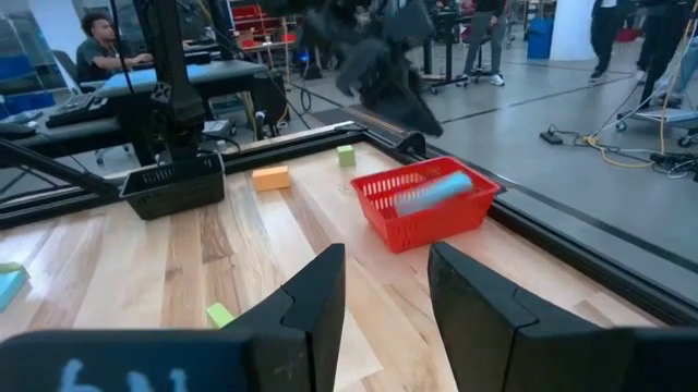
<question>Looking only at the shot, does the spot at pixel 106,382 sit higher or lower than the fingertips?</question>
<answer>The spot at pixel 106,382 is lower in the shot.</answer>
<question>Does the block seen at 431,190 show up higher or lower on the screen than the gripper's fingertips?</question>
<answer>In the shot, the block seen at 431,190 appears higher than the gripper's fingertips.</answer>
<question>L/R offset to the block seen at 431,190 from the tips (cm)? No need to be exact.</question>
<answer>Best guess: 9 cm to the right.</answer>
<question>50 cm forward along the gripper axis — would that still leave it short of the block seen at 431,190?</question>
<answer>No</answer>
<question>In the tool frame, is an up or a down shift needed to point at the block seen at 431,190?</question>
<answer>Move down.</answer>
